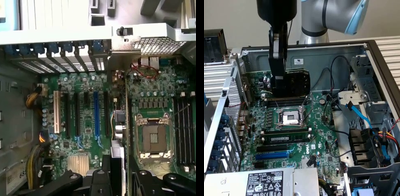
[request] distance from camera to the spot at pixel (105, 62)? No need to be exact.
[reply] 0.27 m
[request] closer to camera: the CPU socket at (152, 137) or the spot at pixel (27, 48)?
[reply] The spot at pixel (27, 48)
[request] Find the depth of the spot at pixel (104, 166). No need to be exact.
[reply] 0.11 m
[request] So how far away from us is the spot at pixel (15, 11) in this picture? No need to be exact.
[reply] 0.35 m
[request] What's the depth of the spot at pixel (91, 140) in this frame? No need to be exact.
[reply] 0.33 m
